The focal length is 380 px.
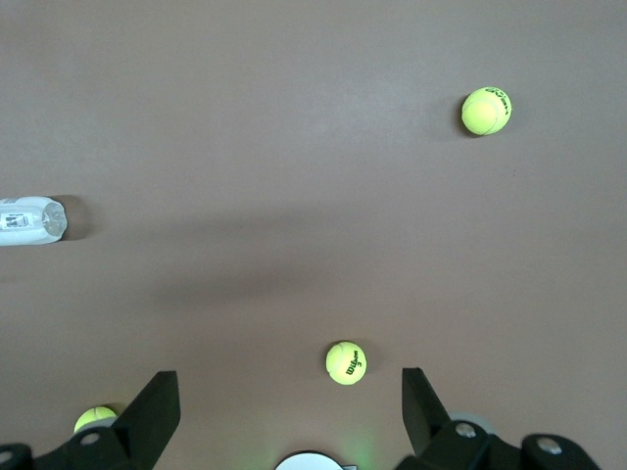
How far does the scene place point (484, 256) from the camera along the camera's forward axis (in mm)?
633

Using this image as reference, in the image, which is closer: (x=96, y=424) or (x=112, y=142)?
(x=112, y=142)

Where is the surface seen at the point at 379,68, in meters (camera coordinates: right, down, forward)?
(0.096, -0.255, 0.571)

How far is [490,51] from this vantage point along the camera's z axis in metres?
0.564

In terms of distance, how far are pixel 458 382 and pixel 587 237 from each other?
332 mm

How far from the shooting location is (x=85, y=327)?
668 millimetres

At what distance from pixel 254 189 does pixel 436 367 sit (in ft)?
1.471

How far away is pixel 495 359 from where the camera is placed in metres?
0.674

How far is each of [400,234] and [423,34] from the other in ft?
1.002

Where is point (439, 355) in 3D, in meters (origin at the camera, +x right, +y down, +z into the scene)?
(0.220, 0.213, 0.673)

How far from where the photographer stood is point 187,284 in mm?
649

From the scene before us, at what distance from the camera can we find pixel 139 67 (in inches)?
22.58

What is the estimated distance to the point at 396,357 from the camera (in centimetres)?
67.4

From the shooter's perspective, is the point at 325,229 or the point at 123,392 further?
the point at 123,392

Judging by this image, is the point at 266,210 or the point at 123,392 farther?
the point at 123,392

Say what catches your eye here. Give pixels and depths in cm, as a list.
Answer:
- can (29, 221): 55.4 cm

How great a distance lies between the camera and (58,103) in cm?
58.6

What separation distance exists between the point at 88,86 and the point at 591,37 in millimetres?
763
